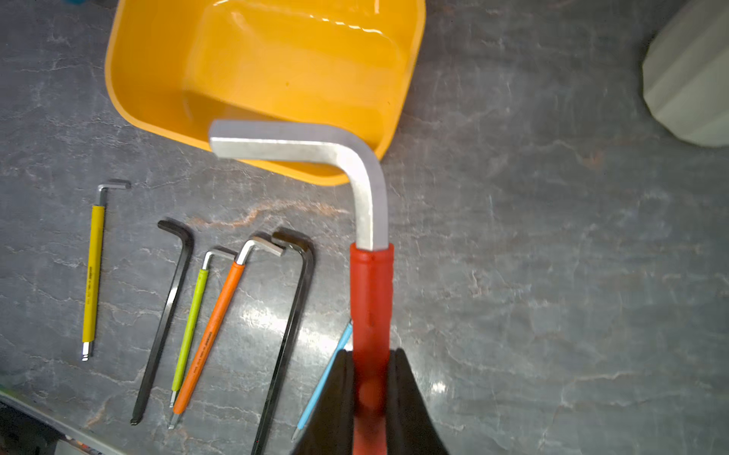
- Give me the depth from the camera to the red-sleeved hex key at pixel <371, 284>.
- 7.7cm
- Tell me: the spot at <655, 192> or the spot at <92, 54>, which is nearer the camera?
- the spot at <655, 192>
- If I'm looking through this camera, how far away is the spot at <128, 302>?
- 27.6cm
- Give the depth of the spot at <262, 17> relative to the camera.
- 25.3cm
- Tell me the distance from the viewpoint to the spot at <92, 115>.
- 28.2cm
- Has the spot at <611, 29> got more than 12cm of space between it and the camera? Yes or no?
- yes
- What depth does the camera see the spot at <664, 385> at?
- 21.5cm
